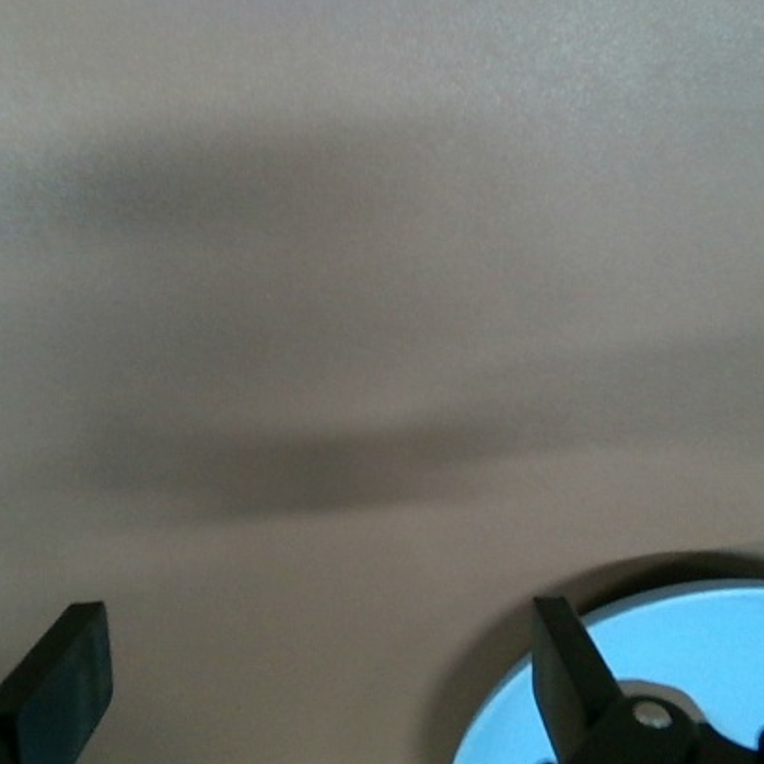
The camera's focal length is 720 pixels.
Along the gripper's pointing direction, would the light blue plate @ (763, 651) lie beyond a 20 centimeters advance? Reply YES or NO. NO.
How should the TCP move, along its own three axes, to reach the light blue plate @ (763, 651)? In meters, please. Right: 0.154 meters, down: 0.061 meters and forward: 0.085 meters.
